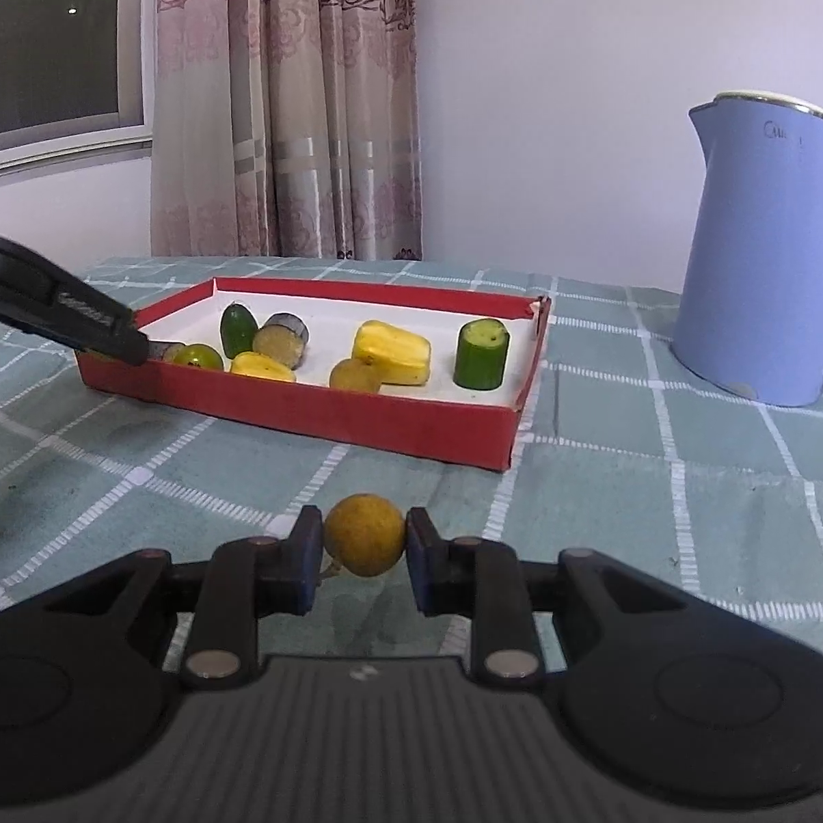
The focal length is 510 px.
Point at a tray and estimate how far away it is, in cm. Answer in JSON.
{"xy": [441, 422], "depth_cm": 23.9}
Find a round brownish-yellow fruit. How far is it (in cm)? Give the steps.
Position in the image: (365, 527)
Opposite edges: (364, 493), (364, 577)
Span in the image = 577 - 493 = 84 px
Physical span: about 2.3 cm
Distance = focal length * physical span / span in the image = 510 * 2.3 / 84 = 14.0 cm
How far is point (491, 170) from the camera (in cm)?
117.2
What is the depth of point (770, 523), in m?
0.187
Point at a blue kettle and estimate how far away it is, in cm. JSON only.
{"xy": [767, 311], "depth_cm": 27.8}
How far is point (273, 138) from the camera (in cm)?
93.5
